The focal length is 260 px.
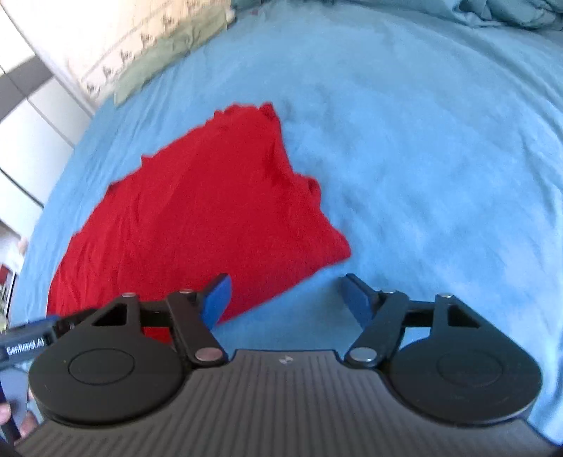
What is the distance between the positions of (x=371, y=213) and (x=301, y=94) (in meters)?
0.21

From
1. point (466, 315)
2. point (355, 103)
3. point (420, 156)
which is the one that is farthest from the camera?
point (355, 103)

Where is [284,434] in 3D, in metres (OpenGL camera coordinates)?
(0.000, -0.037, -0.036)

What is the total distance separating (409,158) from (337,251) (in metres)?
0.10

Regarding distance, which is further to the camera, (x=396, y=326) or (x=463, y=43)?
(x=463, y=43)

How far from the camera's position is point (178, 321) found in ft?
0.24

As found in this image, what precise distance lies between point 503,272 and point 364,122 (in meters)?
0.18

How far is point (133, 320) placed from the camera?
71mm

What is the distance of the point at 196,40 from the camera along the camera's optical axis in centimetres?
82.1

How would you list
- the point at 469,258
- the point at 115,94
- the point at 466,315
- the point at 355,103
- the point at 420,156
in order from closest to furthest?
1. the point at 466,315
2. the point at 469,258
3. the point at 420,156
4. the point at 355,103
5. the point at 115,94

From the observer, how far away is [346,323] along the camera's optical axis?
0.469ft

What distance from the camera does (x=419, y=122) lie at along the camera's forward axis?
0.675ft

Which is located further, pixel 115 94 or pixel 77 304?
pixel 115 94

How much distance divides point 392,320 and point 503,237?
0.12 m

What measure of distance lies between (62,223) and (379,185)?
741mm

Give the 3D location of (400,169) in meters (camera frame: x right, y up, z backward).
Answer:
(0.089, 0.043, -0.189)

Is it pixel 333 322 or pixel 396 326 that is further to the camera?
pixel 333 322

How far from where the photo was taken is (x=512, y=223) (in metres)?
0.12

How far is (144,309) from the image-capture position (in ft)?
0.26

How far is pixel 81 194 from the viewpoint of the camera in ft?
1.76

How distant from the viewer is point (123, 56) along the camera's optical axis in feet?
3.20

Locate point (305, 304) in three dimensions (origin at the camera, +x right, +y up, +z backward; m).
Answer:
(0.012, -0.050, -0.159)

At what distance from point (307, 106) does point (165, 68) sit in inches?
35.77
